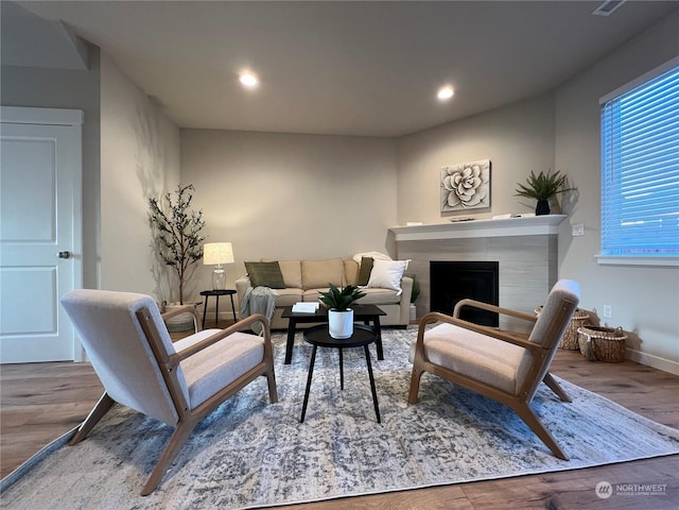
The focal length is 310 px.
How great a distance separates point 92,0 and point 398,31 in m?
2.17

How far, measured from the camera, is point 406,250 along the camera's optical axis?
4582 millimetres

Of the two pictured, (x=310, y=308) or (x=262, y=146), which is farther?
(x=262, y=146)

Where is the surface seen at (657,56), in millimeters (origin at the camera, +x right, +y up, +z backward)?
(2531, 1576, -2438)

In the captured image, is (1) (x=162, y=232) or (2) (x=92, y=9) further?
(1) (x=162, y=232)

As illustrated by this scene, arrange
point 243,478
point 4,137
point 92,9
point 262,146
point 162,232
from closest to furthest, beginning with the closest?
point 243,478 < point 92,9 < point 4,137 < point 162,232 < point 262,146

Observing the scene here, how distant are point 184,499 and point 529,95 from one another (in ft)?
15.2

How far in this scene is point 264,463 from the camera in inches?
56.3

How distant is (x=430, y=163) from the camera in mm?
4449

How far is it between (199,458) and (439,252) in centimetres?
355

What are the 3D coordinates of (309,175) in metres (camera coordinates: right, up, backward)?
(-0.47, 1.22, -4.71)

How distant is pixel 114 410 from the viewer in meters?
1.96

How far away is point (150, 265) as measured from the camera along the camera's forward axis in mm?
3455

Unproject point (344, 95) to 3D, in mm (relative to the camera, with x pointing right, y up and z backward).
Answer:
(53, 1787, -3424)

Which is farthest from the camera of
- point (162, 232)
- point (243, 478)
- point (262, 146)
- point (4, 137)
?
point (262, 146)

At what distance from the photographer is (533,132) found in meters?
3.63

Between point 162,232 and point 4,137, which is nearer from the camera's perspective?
point 4,137

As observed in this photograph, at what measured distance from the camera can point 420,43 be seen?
2.54 metres

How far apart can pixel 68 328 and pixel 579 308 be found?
16.1ft

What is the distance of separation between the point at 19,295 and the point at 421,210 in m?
4.52

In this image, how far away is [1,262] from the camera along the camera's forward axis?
2566mm

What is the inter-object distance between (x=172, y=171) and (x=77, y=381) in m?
2.79

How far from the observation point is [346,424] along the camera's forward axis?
5.68 ft
